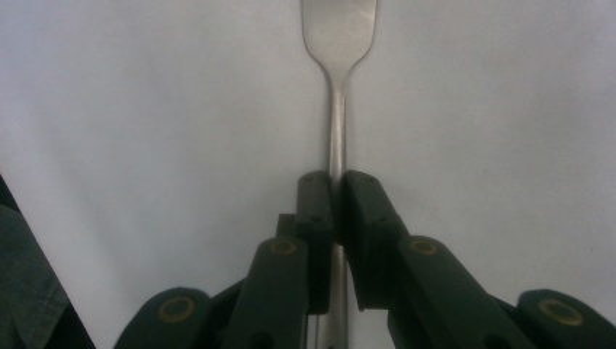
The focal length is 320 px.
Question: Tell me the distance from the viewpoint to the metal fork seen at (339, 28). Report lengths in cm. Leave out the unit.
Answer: 10.2

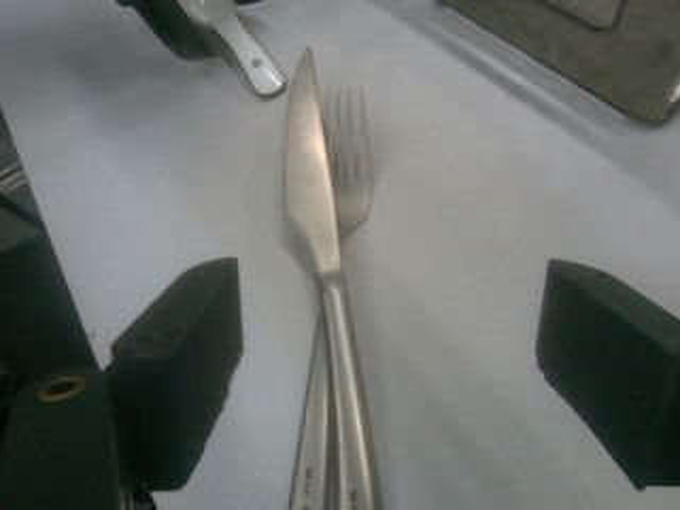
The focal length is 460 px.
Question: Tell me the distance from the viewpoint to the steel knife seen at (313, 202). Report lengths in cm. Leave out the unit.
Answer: 18.7

